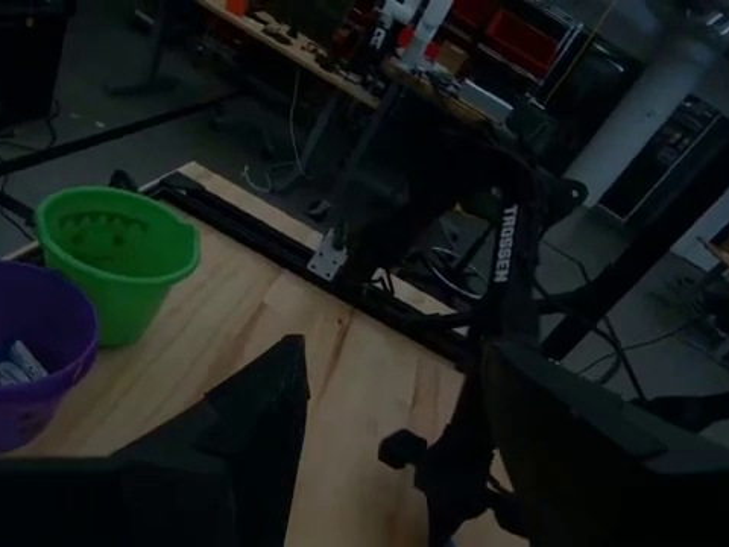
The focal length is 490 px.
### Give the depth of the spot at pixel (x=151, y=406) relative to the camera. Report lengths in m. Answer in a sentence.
Along the camera's viewing axis, the spot at pixel (x=151, y=406) is 0.533 m out.

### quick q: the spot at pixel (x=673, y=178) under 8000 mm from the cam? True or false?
True

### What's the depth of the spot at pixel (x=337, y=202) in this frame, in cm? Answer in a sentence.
The distance between the lens and the spot at pixel (x=337, y=202) is 304.2 cm.

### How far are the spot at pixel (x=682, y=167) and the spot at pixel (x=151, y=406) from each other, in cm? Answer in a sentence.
A straight line from the spot at pixel (x=682, y=167) to the spot at pixel (x=151, y=406) would be 607.9 cm long.

